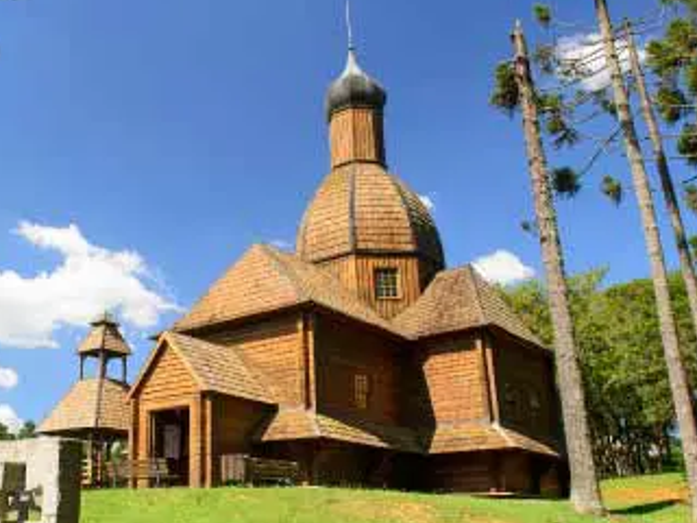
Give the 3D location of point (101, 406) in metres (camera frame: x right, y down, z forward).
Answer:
(-10.40, 6.14, 31.12)

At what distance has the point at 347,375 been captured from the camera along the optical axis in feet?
93.4

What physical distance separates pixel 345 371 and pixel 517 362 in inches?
325

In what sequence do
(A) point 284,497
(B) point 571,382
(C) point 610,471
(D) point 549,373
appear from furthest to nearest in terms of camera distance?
(C) point 610,471
(D) point 549,373
(B) point 571,382
(A) point 284,497

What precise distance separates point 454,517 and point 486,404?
35.6 feet

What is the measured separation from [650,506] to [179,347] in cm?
1648

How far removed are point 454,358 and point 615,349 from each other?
856 inches

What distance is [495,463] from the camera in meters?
29.5

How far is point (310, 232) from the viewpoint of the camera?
35225mm

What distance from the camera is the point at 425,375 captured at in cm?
3144

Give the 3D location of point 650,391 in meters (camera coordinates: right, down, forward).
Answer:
(16.05, 7.27, 48.07)

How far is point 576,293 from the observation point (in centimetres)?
5593

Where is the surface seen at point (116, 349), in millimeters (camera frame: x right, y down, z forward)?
(-10217, 3916, 32692)

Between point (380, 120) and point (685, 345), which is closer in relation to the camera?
point (380, 120)

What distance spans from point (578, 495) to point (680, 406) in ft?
12.0

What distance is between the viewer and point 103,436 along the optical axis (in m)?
31.1

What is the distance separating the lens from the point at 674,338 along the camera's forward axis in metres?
24.1

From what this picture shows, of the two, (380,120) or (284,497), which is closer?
(284,497)

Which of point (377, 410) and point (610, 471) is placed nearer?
point (377, 410)

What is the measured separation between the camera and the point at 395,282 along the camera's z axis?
33939 millimetres

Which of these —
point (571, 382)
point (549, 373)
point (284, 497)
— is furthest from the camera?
point (549, 373)

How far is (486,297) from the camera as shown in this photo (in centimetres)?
3249

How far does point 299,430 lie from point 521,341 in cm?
1128
